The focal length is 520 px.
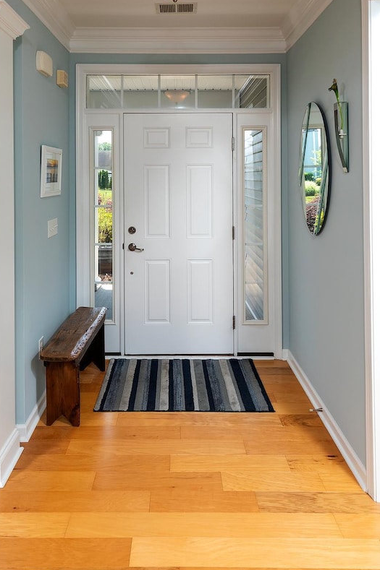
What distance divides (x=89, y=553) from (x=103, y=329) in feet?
7.17

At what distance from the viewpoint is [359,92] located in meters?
2.39

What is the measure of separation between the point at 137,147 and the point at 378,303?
249cm

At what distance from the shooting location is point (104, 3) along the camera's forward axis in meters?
3.32

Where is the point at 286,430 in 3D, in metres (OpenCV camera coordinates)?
(0.56, 0.85, 3.09)

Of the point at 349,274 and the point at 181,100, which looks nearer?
the point at 349,274

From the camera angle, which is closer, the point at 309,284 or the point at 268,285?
the point at 309,284

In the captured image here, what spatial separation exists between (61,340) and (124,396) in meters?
0.65

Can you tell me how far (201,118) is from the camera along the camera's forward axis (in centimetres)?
410

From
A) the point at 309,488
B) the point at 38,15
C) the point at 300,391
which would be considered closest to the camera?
the point at 309,488

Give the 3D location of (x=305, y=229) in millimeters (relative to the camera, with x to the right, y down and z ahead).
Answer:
(783, -379, 3542)

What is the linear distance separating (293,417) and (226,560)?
1.38m

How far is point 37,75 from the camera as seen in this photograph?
9.87ft

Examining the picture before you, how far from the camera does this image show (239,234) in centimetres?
422

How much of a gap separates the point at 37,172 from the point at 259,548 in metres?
2.27

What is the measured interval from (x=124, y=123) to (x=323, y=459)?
2831 millimetres

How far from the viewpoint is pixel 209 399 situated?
3521 millimetres

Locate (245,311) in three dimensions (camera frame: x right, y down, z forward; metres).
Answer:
(0.45, 0.21, 4.29)

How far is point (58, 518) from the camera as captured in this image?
7.31 ft

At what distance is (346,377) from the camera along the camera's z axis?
9.01ft

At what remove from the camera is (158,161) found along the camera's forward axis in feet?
13.6

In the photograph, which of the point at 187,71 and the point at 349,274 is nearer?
the point at 349,274

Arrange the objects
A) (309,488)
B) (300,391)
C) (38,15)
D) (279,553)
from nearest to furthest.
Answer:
(279,553)
(309,488)
(38,15)
(300,391)
